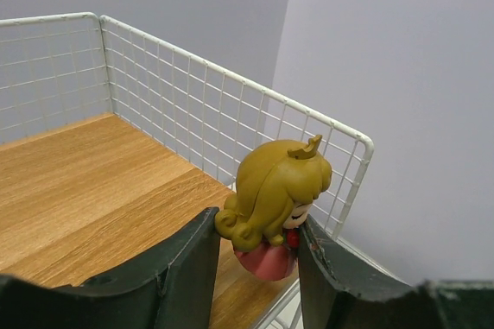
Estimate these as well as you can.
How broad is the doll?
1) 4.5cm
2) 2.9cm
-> 2
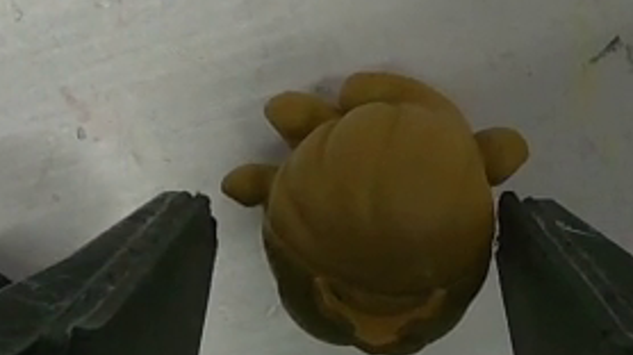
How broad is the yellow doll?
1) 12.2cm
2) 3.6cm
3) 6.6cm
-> 2
